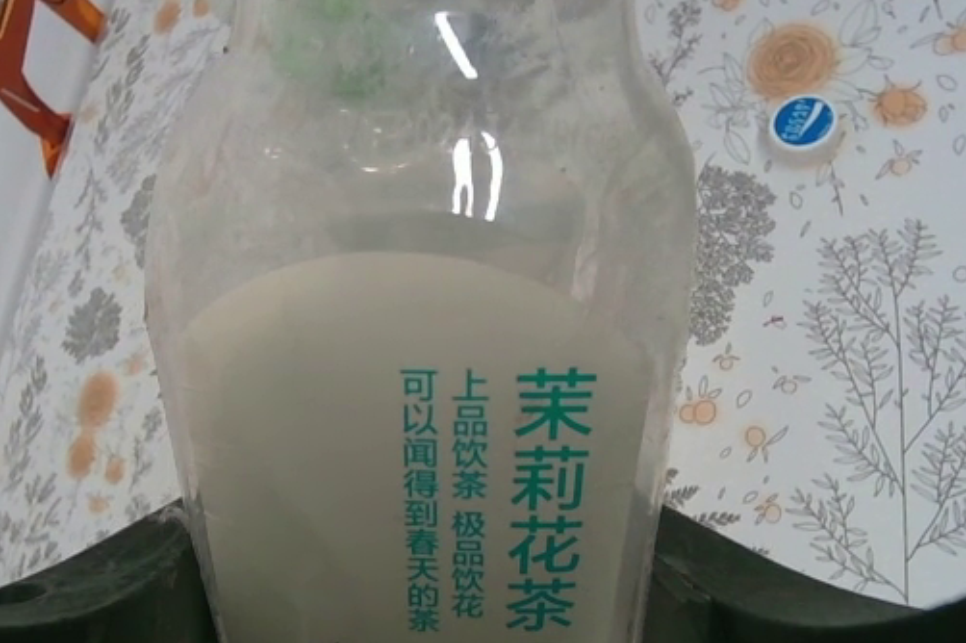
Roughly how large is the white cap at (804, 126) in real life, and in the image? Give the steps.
Actual span ≈ 3.1 cm
Edge pixels: (804, 95), (804, 164)
Span in the image = 164 - 95 = 69 px
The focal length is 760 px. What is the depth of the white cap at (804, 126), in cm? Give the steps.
Distance = focal length · actual span / span in the image = 760 · 3.1 / 69 = 34.1 cm
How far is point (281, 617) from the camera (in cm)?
8.1
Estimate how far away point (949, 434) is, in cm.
30.2
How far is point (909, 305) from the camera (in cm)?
32.0
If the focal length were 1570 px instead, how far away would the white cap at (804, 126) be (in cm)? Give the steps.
Distance = focal length · actual span / span in the image = 1570 · 3.1 / 69 = 70.5 cm
